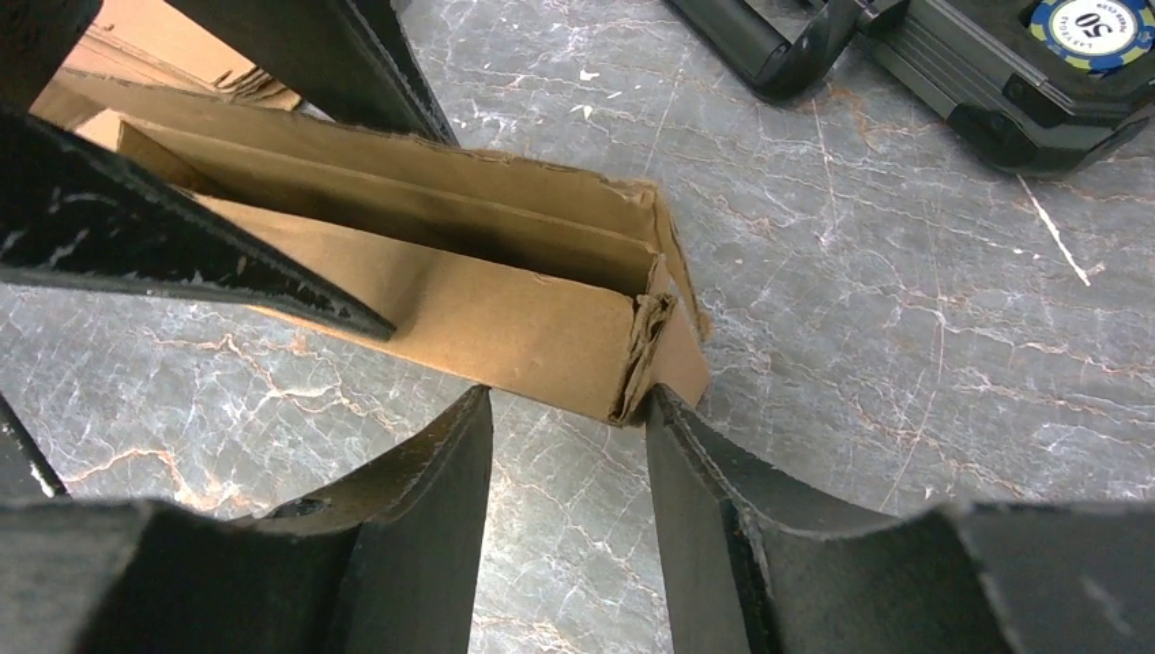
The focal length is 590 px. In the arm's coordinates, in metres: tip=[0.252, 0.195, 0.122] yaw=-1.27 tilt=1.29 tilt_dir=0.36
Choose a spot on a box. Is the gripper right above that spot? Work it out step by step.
Box: at (307, 183)
Going straight down, the gripper lands at: (568, 395)
Error right in the image ≈ -0.068 m
Error up in the image ≈ 0.058 m
Image right, in the arm's axes = (cos(yaw), sin(yaw)) = (cos(-1.27), sin(-1.27)) = (0.296, -0.955)
Image up, in the arm's axes = (-sin(yaw), cos(yaw)) = (0.955, 0.296)
Move = error right × image right + error up × image up = -0.068 × (0.296, -0.955) + 0.058 × (0.955, 0.296) = (0.035, 0.082) m
Target = tip + move = (0.252, 0.195) + (0.035, 0.082) = (0.287, 0.277) m
Distance to move = √(0.035² + 0.082²) = 0.089 m
Lined up (within 0.02 m)? 0.089 ≥ 0.02, so no
